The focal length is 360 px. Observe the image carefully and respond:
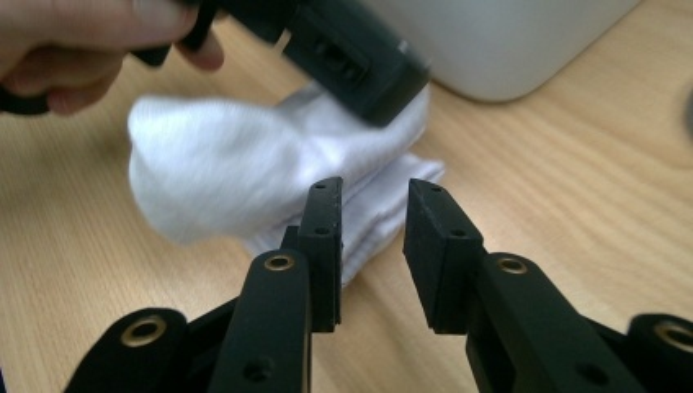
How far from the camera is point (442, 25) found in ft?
0.504

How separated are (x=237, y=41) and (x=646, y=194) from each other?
0.725 ft

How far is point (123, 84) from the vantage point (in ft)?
0.660

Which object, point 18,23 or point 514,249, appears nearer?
point 18,23

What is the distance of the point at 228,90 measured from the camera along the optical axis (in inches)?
7.59

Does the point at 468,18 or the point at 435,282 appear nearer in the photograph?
the point at 435,282

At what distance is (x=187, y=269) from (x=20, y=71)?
0.291ft

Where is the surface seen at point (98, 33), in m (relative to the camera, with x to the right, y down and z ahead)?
(-0.074, -0.049, 0.106)

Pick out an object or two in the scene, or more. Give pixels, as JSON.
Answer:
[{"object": "cloth", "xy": [221, 176]}]

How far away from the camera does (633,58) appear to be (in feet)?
0.603

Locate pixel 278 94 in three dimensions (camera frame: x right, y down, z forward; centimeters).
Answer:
(-3.6, -5.4, 18.8)

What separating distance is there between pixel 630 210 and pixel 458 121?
7.9 cm

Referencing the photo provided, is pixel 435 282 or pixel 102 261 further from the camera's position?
pixel 102 261

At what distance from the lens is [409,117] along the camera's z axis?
123 mm

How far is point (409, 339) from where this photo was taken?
12.5cm

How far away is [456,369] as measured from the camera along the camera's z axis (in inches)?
4.70

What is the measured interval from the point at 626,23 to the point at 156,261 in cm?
27.0

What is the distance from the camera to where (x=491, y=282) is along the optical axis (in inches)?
2.55
